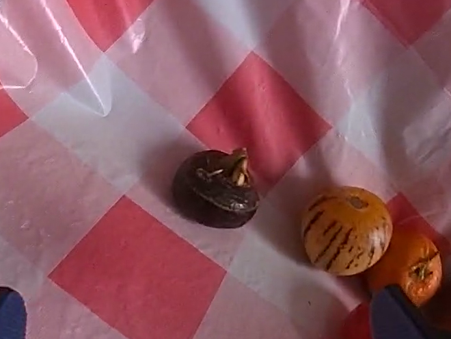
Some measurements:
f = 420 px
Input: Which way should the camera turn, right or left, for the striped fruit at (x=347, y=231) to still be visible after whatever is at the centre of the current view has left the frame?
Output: right
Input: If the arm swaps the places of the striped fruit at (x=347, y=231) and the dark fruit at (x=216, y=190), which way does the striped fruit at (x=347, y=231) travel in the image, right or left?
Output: left
